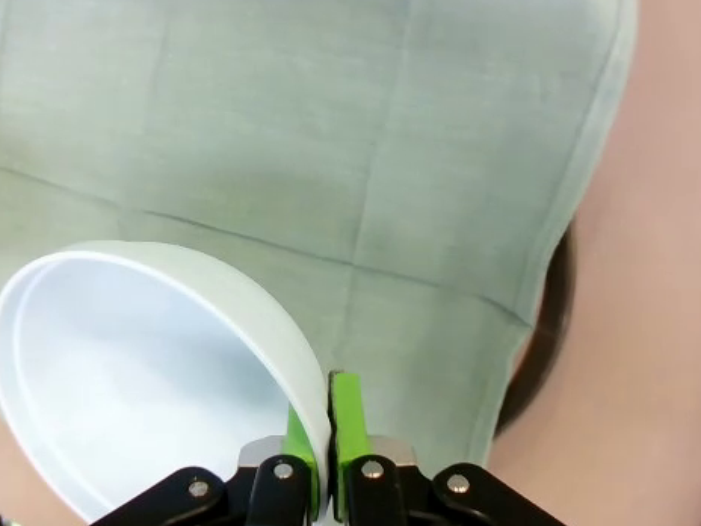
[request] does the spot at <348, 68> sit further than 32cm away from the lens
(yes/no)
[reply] No
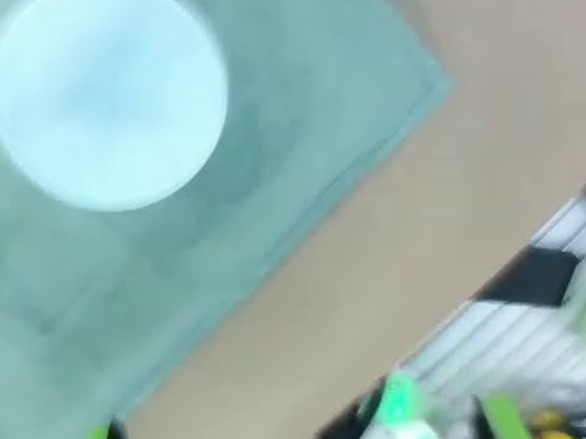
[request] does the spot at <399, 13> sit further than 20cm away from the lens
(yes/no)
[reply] Yes
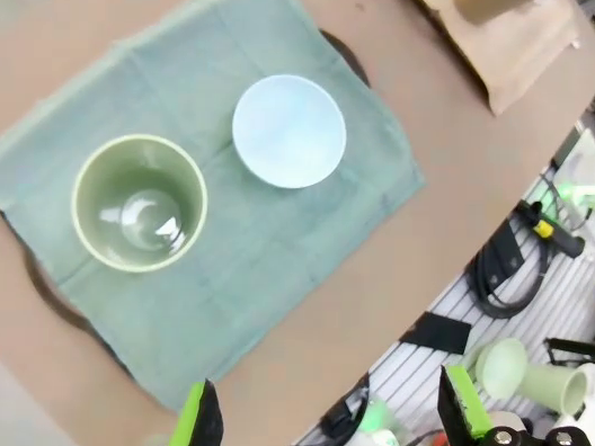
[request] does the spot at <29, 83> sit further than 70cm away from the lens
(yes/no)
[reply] No
